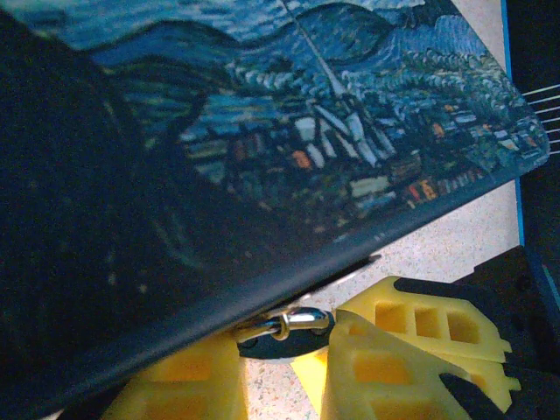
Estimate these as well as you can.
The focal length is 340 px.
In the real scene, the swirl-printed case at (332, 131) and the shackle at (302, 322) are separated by 2 inches, point to point.
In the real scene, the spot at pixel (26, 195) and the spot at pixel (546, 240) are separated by 28 inches, point to point.
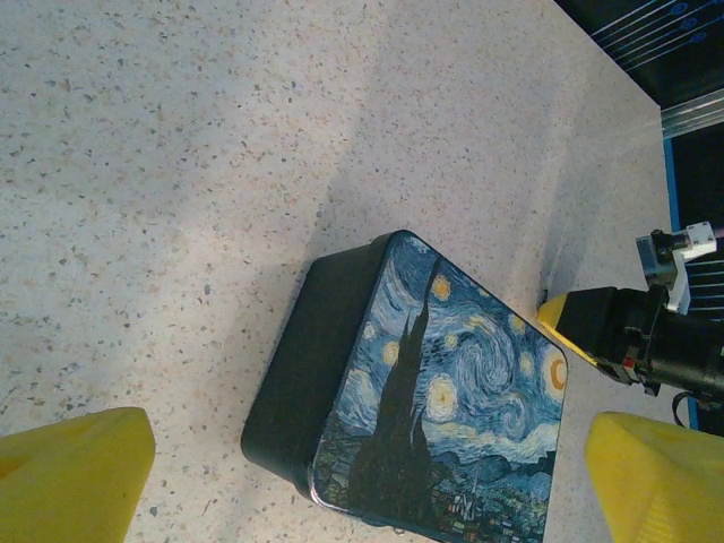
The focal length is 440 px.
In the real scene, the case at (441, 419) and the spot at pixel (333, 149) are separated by 7 inches, point to point.
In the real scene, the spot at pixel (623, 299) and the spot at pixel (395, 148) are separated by 9 inches, point to point.
